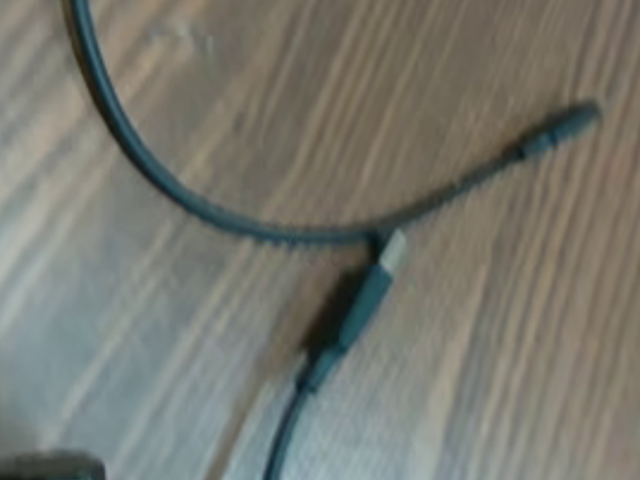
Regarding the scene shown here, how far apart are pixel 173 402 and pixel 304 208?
0.061 m

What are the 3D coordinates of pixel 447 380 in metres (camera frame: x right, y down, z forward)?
(0.037, 0.042, 0.228)

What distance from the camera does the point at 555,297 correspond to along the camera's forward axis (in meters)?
0.257

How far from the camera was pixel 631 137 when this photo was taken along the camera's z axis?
11.26 inches

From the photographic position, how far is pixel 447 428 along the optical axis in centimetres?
22.6

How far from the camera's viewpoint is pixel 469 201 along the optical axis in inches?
9.44

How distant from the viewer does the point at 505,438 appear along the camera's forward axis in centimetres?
23.9

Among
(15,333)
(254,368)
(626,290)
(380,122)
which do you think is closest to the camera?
(15,333)

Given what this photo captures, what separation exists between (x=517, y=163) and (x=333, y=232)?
75 mm

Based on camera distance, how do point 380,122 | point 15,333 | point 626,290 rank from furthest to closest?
1. point 626,290
2. point 380,122
3. point 15,333

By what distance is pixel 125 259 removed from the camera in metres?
0.178

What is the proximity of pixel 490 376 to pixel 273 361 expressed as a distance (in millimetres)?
77

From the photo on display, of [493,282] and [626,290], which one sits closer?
[493,282]

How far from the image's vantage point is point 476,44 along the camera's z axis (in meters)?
0.248

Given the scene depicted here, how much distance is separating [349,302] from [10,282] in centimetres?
8.9

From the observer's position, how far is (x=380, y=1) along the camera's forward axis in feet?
0.749

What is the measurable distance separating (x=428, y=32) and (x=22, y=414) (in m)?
0.157

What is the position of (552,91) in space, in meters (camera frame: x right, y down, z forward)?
(0.076, -0.048, 0.266)

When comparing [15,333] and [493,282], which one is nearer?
[15,333]

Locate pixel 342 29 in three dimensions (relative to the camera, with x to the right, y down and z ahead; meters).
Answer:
(0.006, -0.057, 0.220)

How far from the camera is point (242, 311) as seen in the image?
0.634ft

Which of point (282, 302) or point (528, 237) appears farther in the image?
point (528, 237)

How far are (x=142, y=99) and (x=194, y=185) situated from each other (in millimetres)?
24
